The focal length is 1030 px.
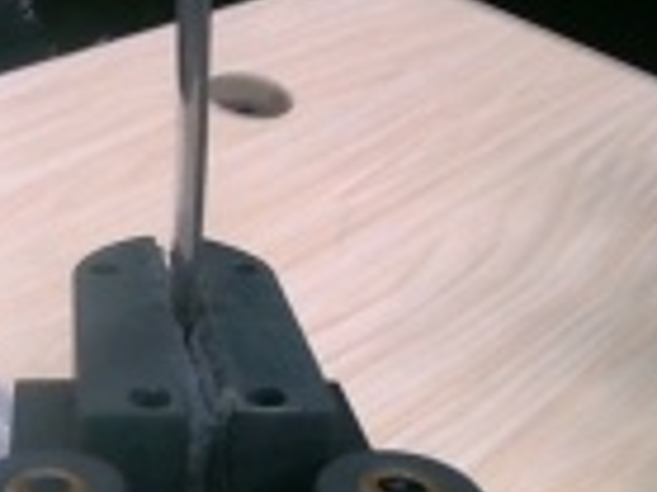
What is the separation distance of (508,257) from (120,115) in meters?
0.197

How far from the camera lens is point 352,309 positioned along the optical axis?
433mm

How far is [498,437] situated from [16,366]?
0.578 feet

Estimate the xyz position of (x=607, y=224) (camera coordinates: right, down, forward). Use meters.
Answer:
(0.128, -0.010, 0.540)

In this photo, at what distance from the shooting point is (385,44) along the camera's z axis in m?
0.659

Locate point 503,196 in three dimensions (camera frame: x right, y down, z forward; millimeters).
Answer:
(81, -24, 540)

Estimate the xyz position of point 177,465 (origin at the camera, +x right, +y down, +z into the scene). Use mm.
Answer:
(-12, 17, 79)

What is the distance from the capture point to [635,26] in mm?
1322

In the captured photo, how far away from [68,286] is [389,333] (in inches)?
5.11

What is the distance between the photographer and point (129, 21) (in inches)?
67.88

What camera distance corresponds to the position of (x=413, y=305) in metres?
0.448

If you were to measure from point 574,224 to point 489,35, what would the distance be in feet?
0.704

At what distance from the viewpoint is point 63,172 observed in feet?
1.521

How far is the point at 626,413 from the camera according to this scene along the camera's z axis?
0.425m

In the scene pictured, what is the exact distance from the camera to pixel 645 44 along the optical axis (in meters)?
1.322

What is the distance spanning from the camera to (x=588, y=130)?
0.625m
